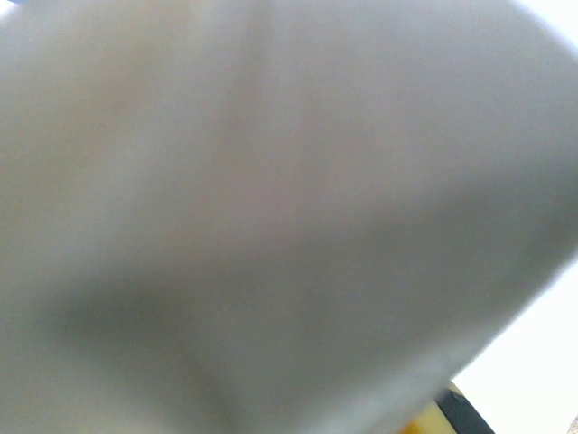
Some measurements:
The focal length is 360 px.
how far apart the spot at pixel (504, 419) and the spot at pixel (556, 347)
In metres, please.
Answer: 0.065
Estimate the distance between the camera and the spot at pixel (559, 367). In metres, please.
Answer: 0.231
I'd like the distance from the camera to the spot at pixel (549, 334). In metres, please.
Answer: 0.235
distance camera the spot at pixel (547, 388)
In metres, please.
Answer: 0.236
